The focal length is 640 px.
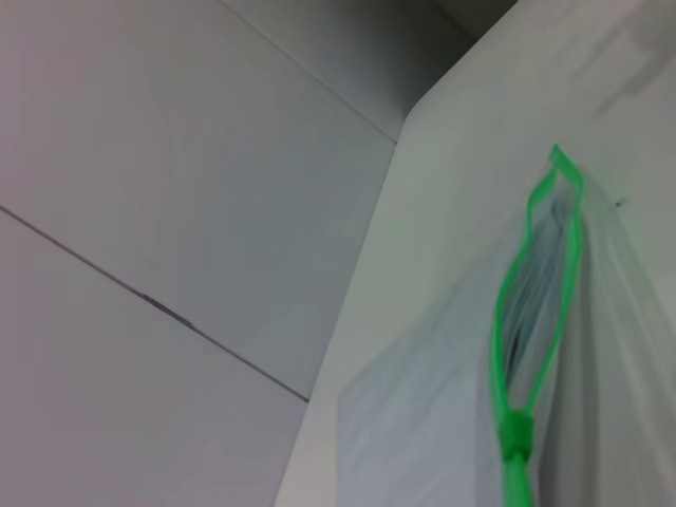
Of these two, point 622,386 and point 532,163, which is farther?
point 532,163

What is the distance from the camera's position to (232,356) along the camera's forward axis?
1.759 feet

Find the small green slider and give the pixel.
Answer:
(517, 433)

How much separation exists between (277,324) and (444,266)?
167 mm

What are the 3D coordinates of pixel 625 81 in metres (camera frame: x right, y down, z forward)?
(0.198, -0.118, 0.438)

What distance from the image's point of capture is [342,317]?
618 mm

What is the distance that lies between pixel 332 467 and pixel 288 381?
11.2cm

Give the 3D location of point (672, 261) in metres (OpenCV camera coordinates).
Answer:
(0.156, 0.002, 0.297)

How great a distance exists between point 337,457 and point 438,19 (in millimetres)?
837

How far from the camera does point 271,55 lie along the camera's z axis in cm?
75.9

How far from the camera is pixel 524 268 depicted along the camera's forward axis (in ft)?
1.280

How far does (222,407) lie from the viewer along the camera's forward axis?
51.1 cm

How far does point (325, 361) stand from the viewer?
0.586 m

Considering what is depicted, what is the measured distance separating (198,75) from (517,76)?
318 mm

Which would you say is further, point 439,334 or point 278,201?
point 278,201

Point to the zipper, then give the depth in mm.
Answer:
(571, 275), 350 mm

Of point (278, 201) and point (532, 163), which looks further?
point (278, 201)

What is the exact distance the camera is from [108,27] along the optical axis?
24.66 inches

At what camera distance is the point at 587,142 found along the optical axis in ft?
1.404
